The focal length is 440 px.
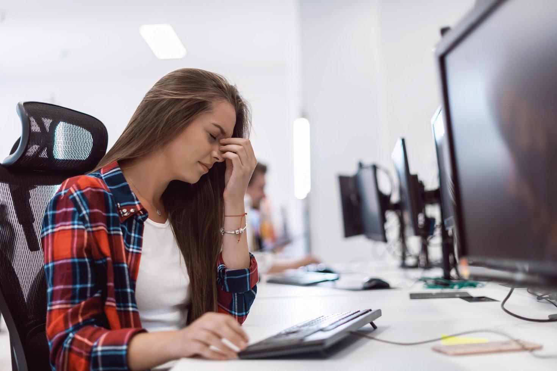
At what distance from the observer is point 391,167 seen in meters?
3.42

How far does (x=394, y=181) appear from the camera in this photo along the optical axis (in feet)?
11.8

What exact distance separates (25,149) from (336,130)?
279cm

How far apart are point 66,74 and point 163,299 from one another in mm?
6189

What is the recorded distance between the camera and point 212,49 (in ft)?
17.8

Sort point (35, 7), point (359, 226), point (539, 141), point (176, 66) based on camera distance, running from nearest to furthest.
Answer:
point (539, 141) → point (359, 226) → point (35, 7) → point (176, 66)

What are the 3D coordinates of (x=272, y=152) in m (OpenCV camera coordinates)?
(-0.09, -0.50, 6.53)

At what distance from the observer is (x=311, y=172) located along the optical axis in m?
3.51

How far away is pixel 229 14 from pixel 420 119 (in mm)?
2307

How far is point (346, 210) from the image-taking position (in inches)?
92.6

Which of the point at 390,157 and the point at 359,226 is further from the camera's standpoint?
the point at 390,157

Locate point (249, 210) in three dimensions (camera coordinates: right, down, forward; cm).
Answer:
(-22, 19, 331)

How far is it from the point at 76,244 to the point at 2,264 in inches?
11.7

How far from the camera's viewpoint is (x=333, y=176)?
3500 mm

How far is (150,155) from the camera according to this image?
104cm

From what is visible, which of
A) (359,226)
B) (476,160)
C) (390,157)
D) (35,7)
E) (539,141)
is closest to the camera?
(539,141)

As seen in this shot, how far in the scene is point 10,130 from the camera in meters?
5.22

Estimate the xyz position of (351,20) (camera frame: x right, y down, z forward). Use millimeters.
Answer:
(610, -1372, 3623)

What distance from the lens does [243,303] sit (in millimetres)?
1066

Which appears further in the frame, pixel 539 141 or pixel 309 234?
pixel 309 234

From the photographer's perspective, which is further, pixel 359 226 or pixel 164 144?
pixel 359 226

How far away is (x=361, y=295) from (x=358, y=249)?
216 cm

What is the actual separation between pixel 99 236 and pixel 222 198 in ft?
1.55
